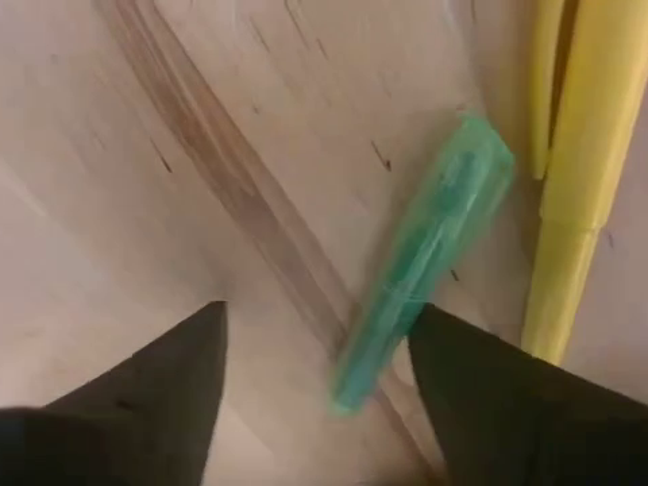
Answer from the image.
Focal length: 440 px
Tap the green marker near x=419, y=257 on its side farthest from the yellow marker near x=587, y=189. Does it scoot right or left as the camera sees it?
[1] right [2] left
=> [1]
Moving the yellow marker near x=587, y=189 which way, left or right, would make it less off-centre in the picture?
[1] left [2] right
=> [1]
